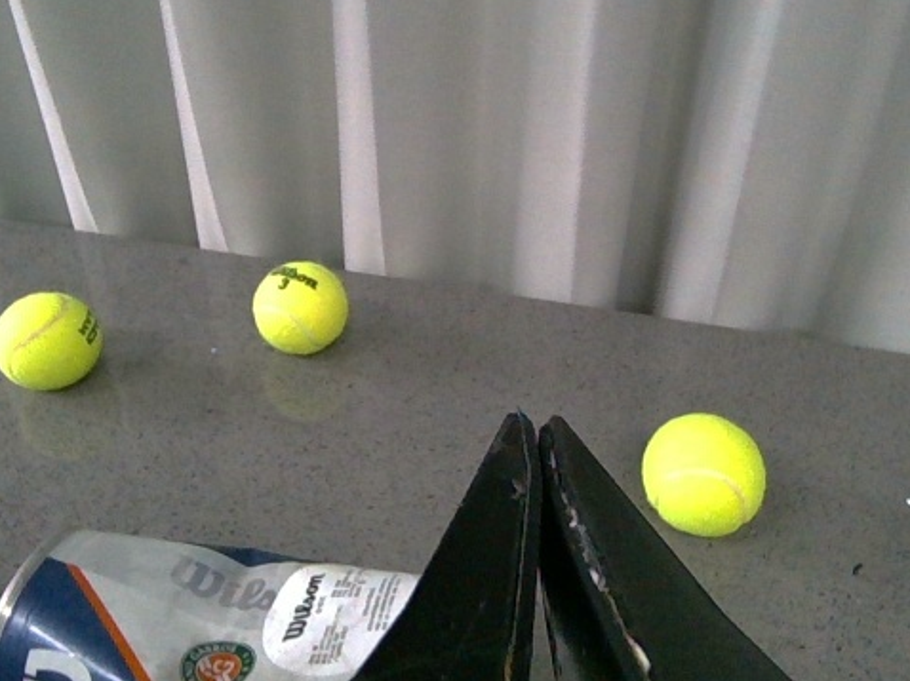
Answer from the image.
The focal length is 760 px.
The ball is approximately 6.8 cm in width.
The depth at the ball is 40.9 cm.
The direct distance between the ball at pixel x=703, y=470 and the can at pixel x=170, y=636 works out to 27.5 cm.
